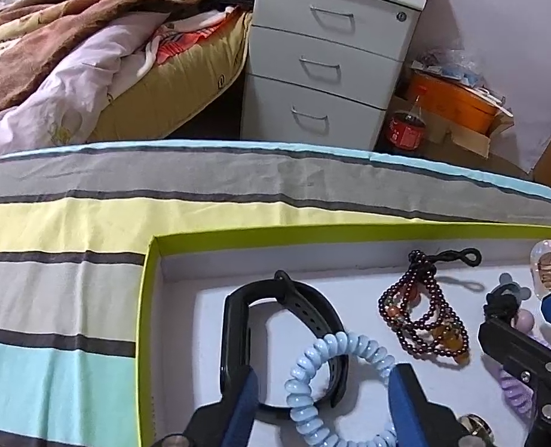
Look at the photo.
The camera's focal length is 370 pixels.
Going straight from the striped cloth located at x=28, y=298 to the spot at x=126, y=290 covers 5.9 centimeters.
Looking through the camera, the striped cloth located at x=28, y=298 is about 16.3 centimeters away.
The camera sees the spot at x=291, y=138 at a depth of 102.0 centimeters.
